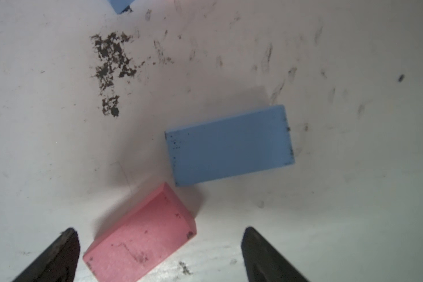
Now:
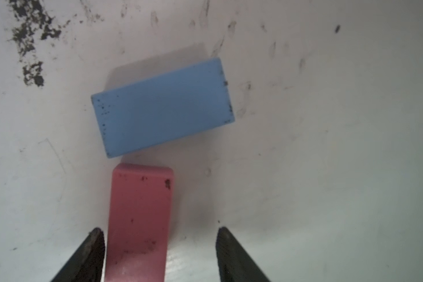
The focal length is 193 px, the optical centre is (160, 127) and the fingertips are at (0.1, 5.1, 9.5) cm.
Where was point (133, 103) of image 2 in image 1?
[202, 141]
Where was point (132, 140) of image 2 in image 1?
[199, 173]
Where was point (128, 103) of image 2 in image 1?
[197, 140]
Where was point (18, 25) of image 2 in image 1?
[101, 64]
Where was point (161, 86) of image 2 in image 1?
[228, 127]
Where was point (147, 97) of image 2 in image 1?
[214, 137]
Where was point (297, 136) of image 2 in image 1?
[350, 178]
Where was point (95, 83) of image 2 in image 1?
[163, 117]
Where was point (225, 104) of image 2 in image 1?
[286, 148]
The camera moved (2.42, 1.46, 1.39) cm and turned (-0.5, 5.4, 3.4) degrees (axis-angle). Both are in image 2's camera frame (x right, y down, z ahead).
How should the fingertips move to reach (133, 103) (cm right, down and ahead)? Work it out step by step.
In image 1: (202, 141)
Lens distortion: small
With the camera's turn undone = (202, 141) rotated by (0.5, -5.4, -3.4) degrees = (184, 137)
Disparity in x = 184 - 133 = 51 px
Pixels from centre = 184 - 160 = 24 px
Depth = (focal length * move right - pixels from centre * move ahead) / disparity = (193 * 2.42 - 24 * 1.39) / 51 = (467.06 - 33.36) / 51 = 433.7 / 51 = 8.5 cm
Right of the camera = (x - centre x) * depth / focal length = (133 - 160) * 8.5 / 193 = -1.2 cm
Down from the camera = (y - centre y) * depth / focal length = (103 - 127) * 8.5 / 193 = -1.1 cm
Offset = (right, down, depth) - fingertips = (-1.2, -1.1, 8.5) - (0.1, 5.1, 9.5) = (-1.3, -6.2, -1.0) cm
Between the fingers? no
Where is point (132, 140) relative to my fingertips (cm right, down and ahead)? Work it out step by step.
In image 1: (199, 173)
Lens distortion: small
With the camera's turn undone = (199, 173) rotated by (0.5, -5.4, -3.4) degrees = (183, 169)
Disparity in x = 183 - 132 = 51 px
Pixels from centre = 183 - 160 = 23 px
Depth = (focal length * move right - pixels from centre * move ahead) / disparity = (193 * 2.42 - 23 * 1.39) / 51 = (467.06 - 31.97) / 51 = 435.09 / 51 = 8.5 cm
Right of the camera = (x - centre x) * depth / focal length = (132 - 160) * 8.5 / 193 = -1.2 cm
Down from the camera = (y - centre y) * depth / focal length = (140 - 127) * 8.5 / 193 = 0.6 cm
Offset = (right, down, depth) - fingertips = (-1.2, 0.6, 8.5) - (0.1, 5.1, 9.5) = (-1.3, -4.5, -1.0) cm
Between the fingers? no
